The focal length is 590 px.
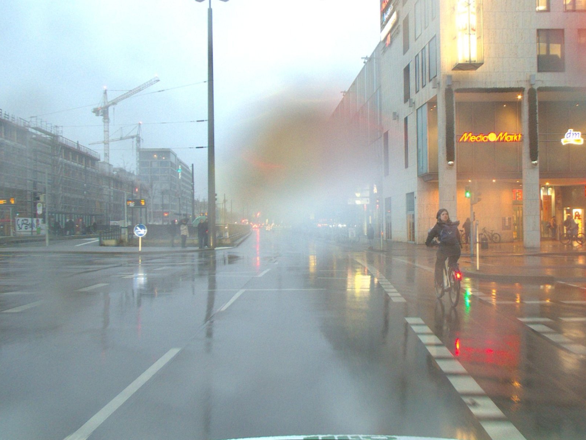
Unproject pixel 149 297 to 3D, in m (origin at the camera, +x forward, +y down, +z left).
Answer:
(29.72, 3.66, 7.11)

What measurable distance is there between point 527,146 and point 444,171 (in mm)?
5169

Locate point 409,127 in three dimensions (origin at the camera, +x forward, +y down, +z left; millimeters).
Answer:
(43619, -6564, -8642)

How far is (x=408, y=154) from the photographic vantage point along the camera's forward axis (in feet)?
143

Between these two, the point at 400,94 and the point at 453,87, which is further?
the point at 400,94

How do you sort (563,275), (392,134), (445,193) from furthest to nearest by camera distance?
(392,134) → (445,193) → (563,275)

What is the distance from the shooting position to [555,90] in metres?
35.7

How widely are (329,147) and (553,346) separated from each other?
40487mm

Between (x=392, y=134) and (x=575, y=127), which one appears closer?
(x=575, y=127)

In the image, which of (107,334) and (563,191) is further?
(563,191)

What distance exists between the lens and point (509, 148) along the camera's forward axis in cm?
3885

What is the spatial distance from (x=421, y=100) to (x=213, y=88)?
46.6ft

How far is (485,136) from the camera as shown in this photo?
35.6m

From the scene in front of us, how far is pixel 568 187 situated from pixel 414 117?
15728 mm

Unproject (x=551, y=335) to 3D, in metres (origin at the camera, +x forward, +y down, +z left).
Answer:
(7.86, 1.49, -3.49)

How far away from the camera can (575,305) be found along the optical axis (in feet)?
32.9

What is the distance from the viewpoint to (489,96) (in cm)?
3726

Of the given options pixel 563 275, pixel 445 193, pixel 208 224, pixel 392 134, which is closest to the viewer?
pixel 563 275

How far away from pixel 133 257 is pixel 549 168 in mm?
27101

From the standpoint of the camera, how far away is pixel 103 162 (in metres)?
29.3

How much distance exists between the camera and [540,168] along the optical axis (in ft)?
115

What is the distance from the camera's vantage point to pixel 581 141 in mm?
35534

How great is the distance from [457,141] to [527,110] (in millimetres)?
4471
